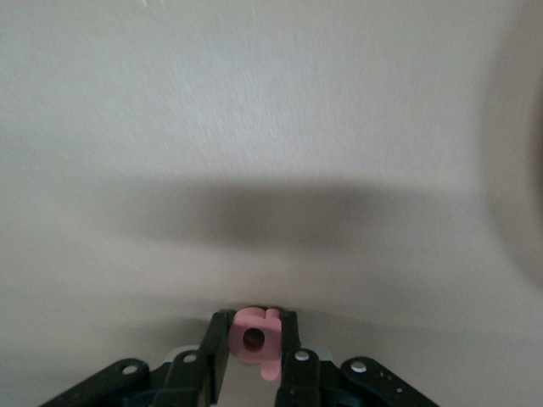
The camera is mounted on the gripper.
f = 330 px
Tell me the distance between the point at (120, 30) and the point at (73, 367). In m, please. 0.168
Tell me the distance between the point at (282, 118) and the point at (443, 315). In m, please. 0.129
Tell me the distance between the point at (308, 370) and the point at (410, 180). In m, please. 0.099
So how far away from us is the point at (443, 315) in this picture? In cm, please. 16.9
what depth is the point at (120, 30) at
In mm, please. 147
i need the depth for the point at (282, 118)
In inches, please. 6.0
